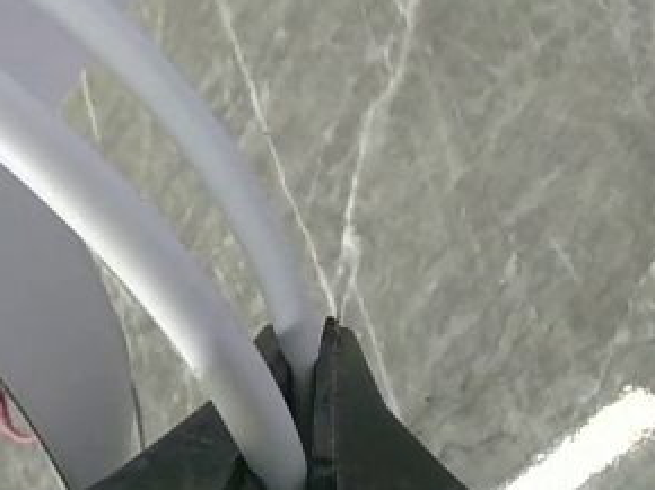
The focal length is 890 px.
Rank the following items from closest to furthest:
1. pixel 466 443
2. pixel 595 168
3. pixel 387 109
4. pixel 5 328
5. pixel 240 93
pixel 5 328, pixel 595 168, pixel 466 443, pixel 387 109, pixel 240 93

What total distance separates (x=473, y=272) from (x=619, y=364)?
90mm

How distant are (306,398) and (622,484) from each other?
34.5cm

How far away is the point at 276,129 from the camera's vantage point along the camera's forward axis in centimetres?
55.9

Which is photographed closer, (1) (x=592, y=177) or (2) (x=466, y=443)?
(1) (x=592, y=177)

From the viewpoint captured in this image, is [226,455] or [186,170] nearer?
[226,455]

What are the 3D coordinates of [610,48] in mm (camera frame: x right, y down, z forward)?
(138, -96, 430)

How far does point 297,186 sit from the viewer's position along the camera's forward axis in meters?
0.546

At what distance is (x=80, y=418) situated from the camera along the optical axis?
0.428 feet

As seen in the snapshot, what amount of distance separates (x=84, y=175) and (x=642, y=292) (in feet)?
1.213

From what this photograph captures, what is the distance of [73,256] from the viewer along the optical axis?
0.124 metres

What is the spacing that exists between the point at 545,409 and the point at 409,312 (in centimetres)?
9.2

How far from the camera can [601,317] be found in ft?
1.400

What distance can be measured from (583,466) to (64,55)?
478 millimetres

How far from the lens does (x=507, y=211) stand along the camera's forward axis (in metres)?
0.460

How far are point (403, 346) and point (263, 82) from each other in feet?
0.640

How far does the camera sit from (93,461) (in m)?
0.133

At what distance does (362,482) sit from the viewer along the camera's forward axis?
0.084m

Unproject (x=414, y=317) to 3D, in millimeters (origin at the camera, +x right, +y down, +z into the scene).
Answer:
(48, 40, 491)

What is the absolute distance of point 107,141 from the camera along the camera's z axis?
2.164 ft

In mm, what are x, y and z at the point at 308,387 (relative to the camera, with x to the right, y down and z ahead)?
(-3, 19, 118)

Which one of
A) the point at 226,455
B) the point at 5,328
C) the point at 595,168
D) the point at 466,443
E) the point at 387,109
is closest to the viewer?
the point at 226,455

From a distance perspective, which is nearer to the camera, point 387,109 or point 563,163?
point 563,163
